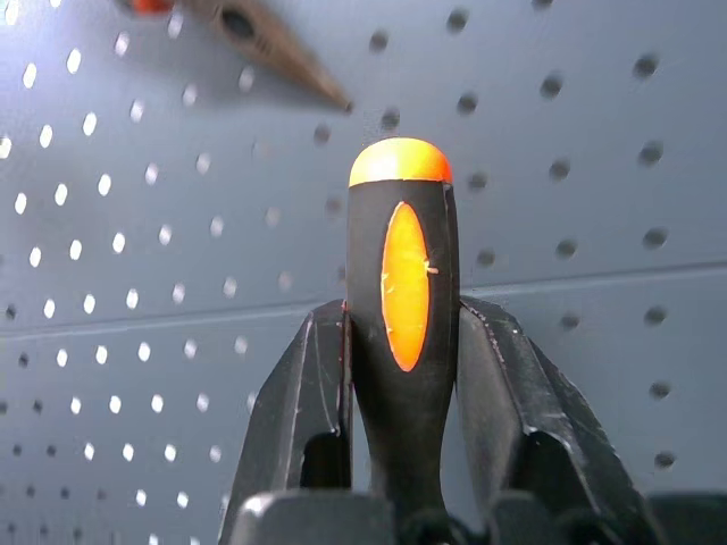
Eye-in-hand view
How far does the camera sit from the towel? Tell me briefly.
The camera can't see the towel from here.
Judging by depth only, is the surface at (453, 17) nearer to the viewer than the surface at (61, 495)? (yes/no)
yes
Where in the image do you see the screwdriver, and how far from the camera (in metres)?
(401, 296), 0.09 m
